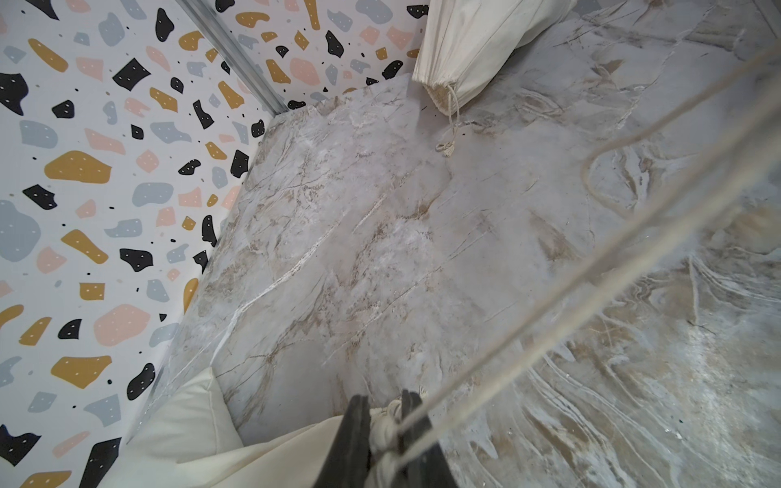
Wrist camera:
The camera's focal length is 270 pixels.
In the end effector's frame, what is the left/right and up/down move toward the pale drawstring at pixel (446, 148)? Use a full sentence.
The in-plane displacement between the gripper axis and the pale drawstring at pixel (446, 148) amounts to 0.078 metres to the right and 0.042 metres up.

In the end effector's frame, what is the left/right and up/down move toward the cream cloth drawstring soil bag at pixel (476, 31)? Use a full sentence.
The in-plane displacement between the gripper axis and the cream cloth drawstring soil bag amounts to 0.106 metres to the right and 0.161 metres up.

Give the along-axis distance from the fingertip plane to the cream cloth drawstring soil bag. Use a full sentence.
Only counting the approach direction, the cream cloth drawstring soil bag is forward of the fingertip plane by 0.332 metres.

